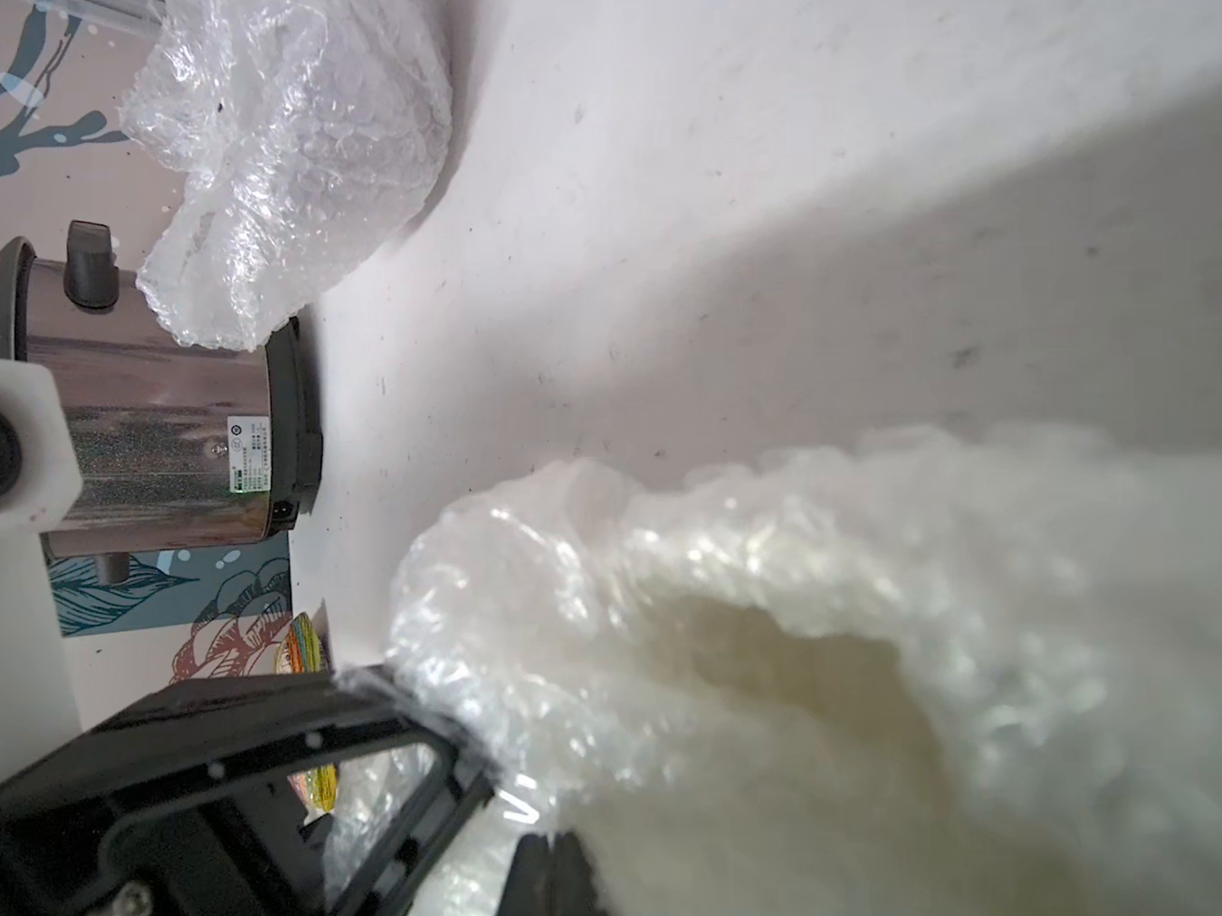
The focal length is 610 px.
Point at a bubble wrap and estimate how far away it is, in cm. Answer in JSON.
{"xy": [292, 90], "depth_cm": 18.9}
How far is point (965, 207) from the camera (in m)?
0.096
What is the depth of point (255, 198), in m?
0.218
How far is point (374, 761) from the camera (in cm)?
11.4
